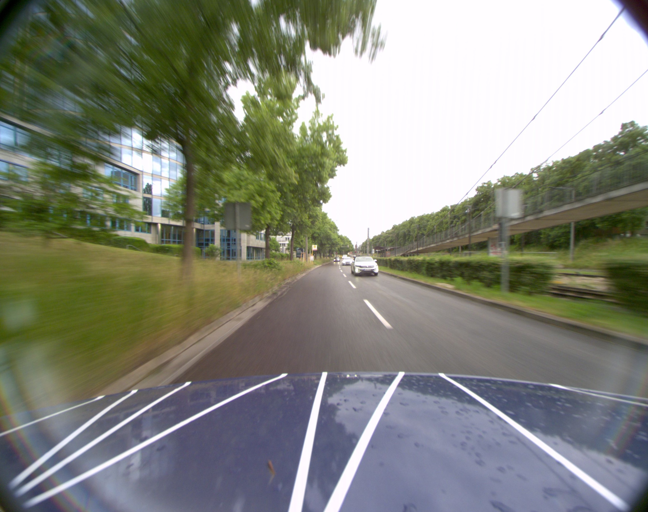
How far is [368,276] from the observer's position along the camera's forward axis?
53.8ft

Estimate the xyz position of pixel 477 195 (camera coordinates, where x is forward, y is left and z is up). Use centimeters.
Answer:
(5859, -3924, 1633)

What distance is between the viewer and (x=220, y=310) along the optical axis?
4945 millimetres

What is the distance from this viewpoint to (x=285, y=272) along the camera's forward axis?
13506 mm

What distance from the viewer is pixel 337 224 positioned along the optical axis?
5700cm

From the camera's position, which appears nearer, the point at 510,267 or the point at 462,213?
the point at 510,267

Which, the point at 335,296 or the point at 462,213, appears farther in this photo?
the point at 462,213

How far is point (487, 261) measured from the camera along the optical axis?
9.51 m

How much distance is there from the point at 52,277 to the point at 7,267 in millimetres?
936

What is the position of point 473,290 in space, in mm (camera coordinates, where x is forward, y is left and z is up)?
(8212, -5347, -1155)

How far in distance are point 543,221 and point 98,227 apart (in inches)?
1014

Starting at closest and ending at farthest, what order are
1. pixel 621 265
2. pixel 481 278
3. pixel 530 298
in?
1. pixel 621 265
2. pixel 530 298
3. pixel 481 278

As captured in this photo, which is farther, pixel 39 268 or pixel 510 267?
pixel 510 267

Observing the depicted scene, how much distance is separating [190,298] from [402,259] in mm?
19070

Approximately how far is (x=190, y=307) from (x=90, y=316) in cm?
161

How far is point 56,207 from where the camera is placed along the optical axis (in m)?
10.1

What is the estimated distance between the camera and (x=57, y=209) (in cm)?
1051

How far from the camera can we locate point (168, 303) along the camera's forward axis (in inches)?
154

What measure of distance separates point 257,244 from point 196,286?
48.1m

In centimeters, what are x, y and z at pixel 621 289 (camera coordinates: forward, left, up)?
(518, -673, -70)

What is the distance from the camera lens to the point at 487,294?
7.64 m

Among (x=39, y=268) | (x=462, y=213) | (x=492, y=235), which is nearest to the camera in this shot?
(x=39, y=268)

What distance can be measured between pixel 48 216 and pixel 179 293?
1029cm
